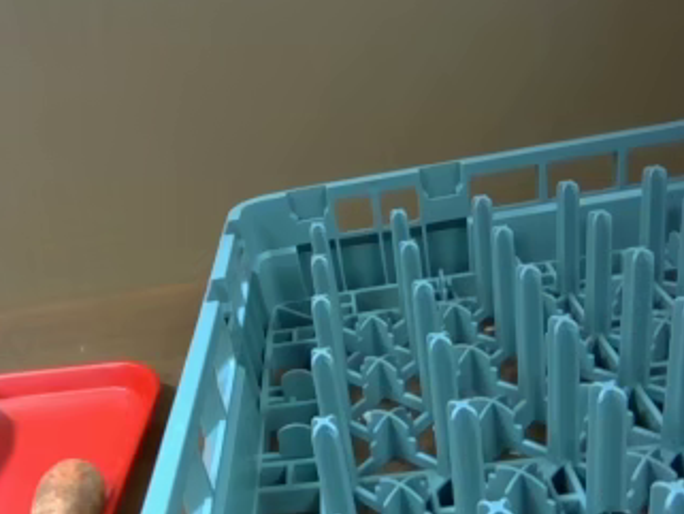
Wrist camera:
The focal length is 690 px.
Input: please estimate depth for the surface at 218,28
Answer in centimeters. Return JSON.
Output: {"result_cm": 54.6}
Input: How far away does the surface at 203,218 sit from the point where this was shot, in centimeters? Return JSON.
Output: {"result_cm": 61.2}
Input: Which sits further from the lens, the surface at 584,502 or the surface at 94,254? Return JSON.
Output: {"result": "surface at 94,254"}
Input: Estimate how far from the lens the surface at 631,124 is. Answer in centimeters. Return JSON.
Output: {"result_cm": 59.2}
